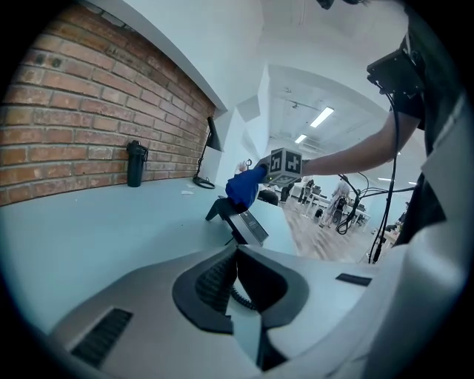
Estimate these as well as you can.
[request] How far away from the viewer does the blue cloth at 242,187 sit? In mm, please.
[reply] 370 mm
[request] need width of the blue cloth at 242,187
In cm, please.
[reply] 10 cm
